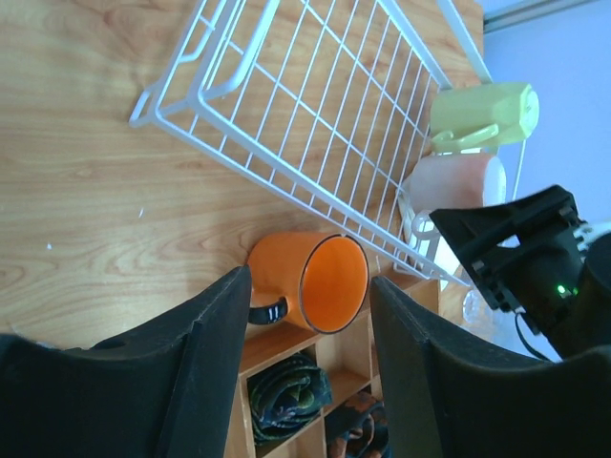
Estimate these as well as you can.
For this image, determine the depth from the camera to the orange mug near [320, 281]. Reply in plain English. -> Roughly 38.4cm from the viewpoint.
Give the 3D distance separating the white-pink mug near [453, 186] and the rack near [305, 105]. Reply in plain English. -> I get 18.9cm.
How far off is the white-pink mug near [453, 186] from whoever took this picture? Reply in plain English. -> The white-pink mug near [453, 186] sits about 42.2cm away.
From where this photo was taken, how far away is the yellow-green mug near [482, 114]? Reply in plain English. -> It's about 44.8cm away.
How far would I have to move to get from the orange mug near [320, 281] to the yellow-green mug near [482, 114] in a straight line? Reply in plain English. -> Around 28.4cm.
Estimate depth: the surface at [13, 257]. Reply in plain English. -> Around 23.4cm.
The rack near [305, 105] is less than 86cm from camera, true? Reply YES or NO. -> YES
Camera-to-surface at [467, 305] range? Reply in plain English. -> I'd estimate 72.4cm.
